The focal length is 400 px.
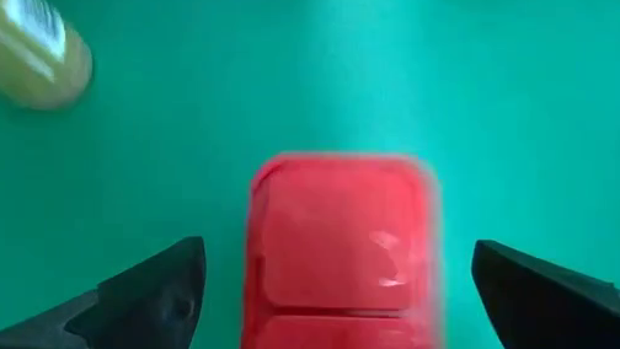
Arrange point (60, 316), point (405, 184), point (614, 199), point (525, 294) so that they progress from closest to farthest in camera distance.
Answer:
point (60, 316), point (525, 294), point (405, 184), point (614, 199)

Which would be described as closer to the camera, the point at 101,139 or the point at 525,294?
the point at 525,294

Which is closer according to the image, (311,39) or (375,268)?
(375,268)

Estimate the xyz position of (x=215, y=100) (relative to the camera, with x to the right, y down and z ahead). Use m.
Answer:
(-0.049, -0.038, 0.206)

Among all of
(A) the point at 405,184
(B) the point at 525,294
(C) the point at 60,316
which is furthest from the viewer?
(A) the point at 405,184

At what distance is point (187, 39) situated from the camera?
0.215 m

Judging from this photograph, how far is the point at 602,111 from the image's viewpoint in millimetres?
202

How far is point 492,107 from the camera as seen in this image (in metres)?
0.204

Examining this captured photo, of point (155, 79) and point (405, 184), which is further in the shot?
point (155, 79)

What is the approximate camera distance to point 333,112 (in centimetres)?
20.4

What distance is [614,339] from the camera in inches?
2.52

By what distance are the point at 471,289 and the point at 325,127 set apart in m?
0.103

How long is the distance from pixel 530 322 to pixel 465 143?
12.8cm

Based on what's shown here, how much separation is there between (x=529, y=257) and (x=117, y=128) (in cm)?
19.1

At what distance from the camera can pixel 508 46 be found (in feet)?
0.697

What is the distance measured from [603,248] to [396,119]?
11.3 cm

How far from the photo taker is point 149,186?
0.195 metres

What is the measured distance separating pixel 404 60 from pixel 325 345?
16.2cm

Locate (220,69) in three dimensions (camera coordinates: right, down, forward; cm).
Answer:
(-4.7, -5.5, 21.1)

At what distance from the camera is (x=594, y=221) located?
0.188 meters

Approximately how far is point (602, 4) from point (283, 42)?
173 millimetres

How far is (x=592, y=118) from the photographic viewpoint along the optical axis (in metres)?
0.201

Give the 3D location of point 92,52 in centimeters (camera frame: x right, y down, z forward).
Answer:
(-11.7, -6.6, 21.4)
